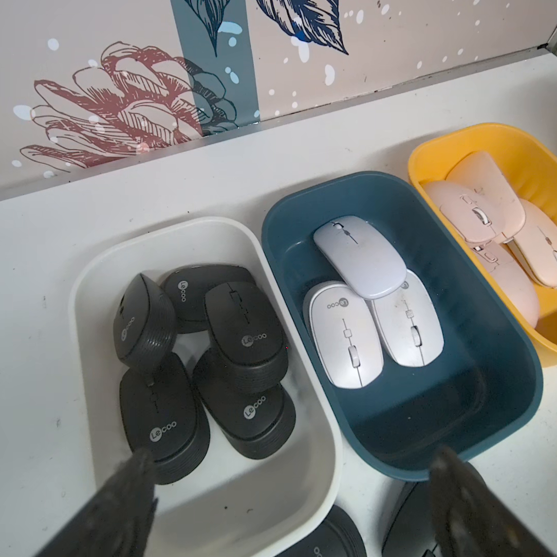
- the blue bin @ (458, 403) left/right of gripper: right
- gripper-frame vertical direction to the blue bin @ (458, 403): down
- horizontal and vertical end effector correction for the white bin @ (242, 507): left 3.6 cm, down 18.8 cm
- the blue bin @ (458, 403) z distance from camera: 30.7 cm
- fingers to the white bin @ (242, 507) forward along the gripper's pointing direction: 9.7 cm
